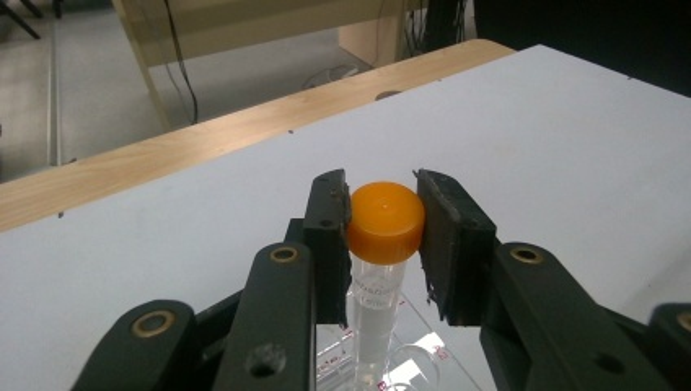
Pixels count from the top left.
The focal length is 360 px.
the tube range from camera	10 centimetres.
